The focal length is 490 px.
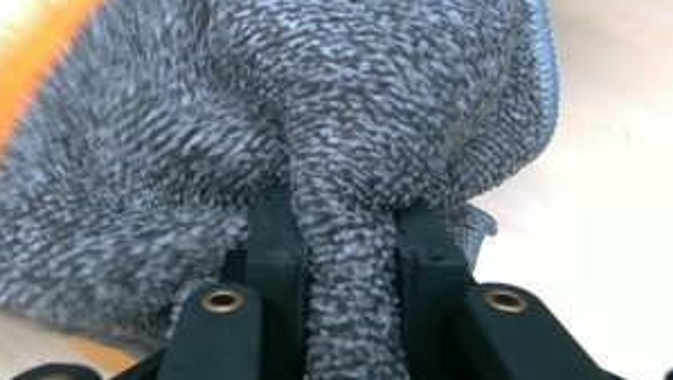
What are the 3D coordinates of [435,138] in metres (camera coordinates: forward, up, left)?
(0.089, 0.009, -0.017)

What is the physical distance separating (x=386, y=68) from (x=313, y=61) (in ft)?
0.043

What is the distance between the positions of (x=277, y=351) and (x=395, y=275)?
23 millimetres

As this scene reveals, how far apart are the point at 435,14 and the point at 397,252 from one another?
0.149ft

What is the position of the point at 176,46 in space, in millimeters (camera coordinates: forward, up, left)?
(95, 29, 32)

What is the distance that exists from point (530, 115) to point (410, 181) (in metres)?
0.043

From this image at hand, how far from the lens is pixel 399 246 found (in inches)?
3.22

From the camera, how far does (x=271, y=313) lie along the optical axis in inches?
2.91

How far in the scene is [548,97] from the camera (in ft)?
0.379

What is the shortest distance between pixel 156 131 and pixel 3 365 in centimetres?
14.2

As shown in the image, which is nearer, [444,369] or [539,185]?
[444,369]

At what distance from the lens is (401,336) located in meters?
0.080

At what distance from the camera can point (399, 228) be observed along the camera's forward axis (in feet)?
0.284

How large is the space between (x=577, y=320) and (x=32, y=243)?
201 mm

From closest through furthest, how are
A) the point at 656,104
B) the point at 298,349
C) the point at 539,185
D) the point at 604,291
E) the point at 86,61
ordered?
the point at 298,349 → the point at 86,61 → the point at 604,291 → the point at 539,185 → the point at 656,104

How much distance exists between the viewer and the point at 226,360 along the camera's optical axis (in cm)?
5.7

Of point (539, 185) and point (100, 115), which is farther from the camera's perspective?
point (539, 185)

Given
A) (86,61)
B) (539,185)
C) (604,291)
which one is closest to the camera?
(86,61)

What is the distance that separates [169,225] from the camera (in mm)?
87

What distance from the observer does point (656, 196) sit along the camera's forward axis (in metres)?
0.243

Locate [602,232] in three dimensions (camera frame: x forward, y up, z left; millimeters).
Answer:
(230, -19, -118)

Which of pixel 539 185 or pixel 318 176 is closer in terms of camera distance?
pixel 318 176

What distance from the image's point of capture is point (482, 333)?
66 millimetres
